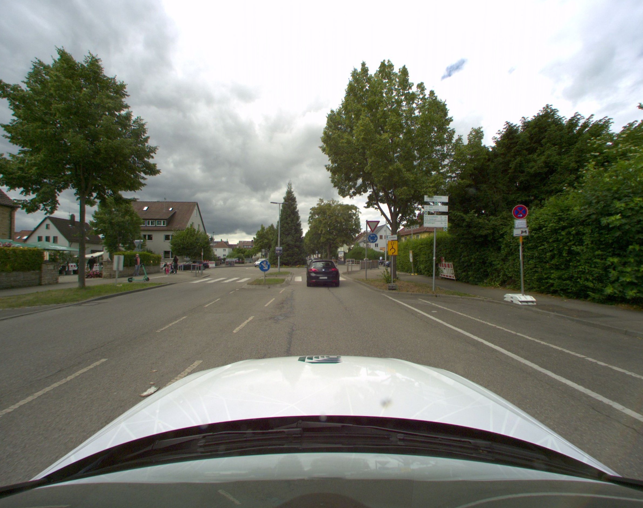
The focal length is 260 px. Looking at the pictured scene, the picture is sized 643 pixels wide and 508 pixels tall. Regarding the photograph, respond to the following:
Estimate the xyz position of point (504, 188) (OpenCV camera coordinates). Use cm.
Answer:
(807, -284, 1179)

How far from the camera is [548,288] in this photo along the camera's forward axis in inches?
372

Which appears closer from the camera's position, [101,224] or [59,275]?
[59,275]

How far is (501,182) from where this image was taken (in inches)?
472

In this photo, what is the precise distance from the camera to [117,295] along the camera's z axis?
11.1m

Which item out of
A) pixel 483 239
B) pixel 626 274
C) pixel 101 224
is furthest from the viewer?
pixel 101 224

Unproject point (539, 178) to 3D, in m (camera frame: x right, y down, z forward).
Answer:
(10.07, -3.45, 12.41)

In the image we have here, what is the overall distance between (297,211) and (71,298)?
102 feet

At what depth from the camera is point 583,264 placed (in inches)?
303

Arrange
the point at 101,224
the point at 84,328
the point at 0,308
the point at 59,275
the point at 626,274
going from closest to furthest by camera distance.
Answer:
1. the point at 84,328
2. the point at 626,274
3. the point at 0,308
4. the point at 59,275
5. the point at 101,224

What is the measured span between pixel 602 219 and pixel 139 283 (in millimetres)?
19397

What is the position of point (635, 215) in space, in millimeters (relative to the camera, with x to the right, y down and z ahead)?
(7277, -888, 6259)

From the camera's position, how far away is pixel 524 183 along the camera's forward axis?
11.9 metres

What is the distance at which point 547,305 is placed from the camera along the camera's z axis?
7.42 m

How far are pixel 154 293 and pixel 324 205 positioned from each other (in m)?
50.3

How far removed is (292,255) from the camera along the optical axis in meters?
36.9

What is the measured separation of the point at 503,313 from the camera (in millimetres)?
6872

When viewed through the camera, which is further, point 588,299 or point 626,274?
point 588,299

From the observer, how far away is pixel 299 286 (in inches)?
527

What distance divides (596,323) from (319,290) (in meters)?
8.46

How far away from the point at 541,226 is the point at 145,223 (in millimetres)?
55128

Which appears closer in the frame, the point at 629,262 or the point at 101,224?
the point at 629,262

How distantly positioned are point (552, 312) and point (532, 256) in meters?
4.07
